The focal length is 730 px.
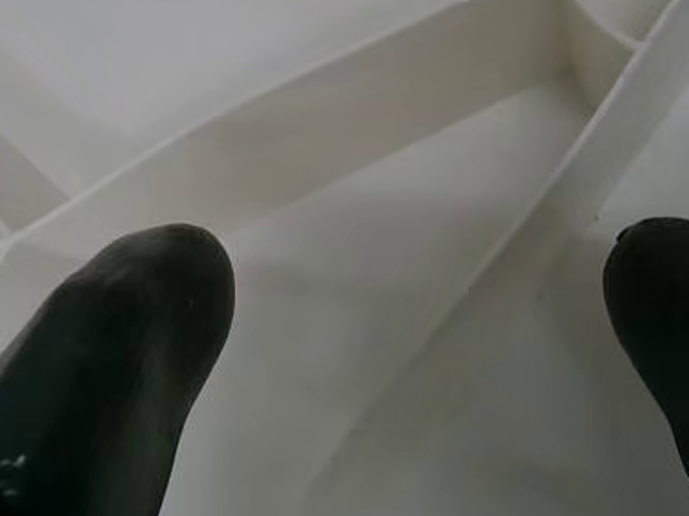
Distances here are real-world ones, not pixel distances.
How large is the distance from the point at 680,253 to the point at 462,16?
5.2 centimetres

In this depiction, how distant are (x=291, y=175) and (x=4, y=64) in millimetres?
92

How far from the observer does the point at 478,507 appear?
110 millimetres

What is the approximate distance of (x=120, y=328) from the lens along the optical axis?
0.071 metres

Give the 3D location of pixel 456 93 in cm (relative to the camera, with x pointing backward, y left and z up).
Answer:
(-12.2, -1.9, 2.8)

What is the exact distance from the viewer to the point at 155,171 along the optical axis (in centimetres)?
12.8

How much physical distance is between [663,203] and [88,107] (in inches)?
4.76

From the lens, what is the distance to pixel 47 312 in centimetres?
7.4

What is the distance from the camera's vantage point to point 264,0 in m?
0.150

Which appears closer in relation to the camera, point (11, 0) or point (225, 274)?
point (225, 274)

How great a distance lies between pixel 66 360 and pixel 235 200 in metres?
0.070

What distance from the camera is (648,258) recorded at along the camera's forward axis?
90mm

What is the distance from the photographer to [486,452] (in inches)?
4.36

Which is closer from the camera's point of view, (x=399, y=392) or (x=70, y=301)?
(x=70, y=301)

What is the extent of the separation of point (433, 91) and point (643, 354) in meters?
0.056

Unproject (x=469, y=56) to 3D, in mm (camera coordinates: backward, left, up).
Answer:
(-118, -21, 34)

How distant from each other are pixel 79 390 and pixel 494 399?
0.067 meters

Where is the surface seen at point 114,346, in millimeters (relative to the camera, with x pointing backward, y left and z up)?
(-70, 22, -8)

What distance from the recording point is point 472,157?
123 millimetres

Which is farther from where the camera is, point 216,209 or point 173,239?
point 216,209

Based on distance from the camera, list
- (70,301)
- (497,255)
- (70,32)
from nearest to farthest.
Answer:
(70,301) < (497,255) < (70,32)

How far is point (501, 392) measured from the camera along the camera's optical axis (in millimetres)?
112

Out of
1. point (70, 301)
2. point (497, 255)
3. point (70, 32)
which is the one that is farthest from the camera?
point (70, 32)
